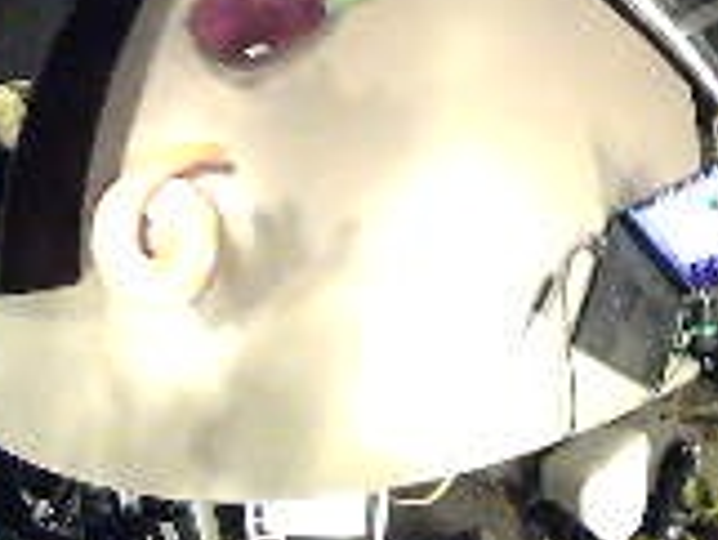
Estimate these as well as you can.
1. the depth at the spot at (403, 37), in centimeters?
around 37.0 cm
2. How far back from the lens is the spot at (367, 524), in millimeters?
around 933 mm
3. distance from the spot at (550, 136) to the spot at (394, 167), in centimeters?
around 27.8 cm
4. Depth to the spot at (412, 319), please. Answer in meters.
around 0.382 m
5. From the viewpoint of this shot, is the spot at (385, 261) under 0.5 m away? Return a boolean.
true
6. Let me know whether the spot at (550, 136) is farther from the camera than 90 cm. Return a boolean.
false
